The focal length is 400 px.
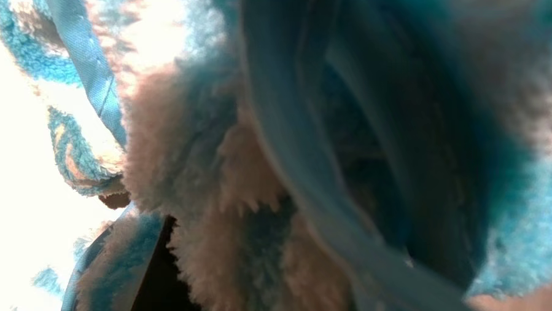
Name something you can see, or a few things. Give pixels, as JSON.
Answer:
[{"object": "cloth", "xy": [230, 158]}]

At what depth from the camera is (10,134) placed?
0.643 feet

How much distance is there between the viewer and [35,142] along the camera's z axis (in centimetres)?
19.9

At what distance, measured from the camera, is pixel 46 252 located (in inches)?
7.48

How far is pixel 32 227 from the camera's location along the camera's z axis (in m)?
0.191

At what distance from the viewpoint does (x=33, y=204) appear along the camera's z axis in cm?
19.3

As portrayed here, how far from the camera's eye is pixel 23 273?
0.186 m

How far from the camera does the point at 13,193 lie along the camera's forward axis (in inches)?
7.53
